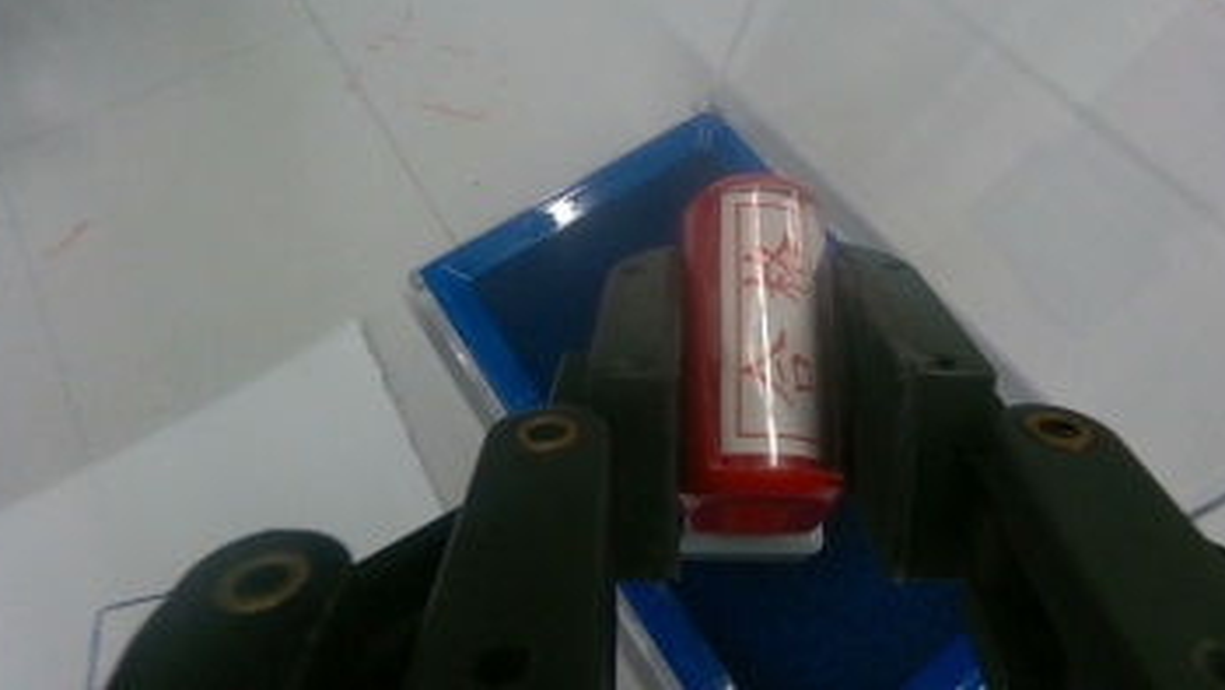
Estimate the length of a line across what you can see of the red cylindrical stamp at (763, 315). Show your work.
Physical size ~ 4.5 cm
Endpoints: (763, 176), (763, 534)
Size in the image = 534 - 176 = 358 px
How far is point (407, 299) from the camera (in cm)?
18.6
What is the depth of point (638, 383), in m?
0.076
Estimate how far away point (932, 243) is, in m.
0.195
